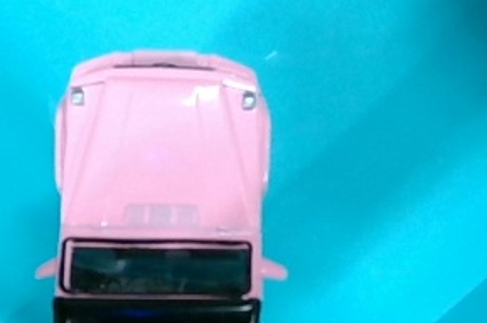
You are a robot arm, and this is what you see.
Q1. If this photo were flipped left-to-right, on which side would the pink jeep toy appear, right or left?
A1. right

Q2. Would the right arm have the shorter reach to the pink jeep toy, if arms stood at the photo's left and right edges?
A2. no

